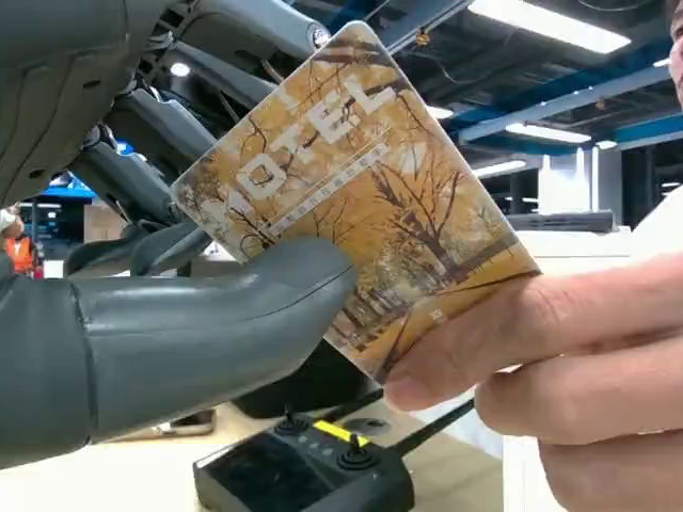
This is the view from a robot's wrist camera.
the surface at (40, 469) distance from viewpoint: 45.3 cm.
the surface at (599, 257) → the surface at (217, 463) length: 33.2 cm.
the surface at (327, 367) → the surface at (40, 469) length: 34.6 cm.
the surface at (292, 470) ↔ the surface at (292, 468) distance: 0.2 cm.
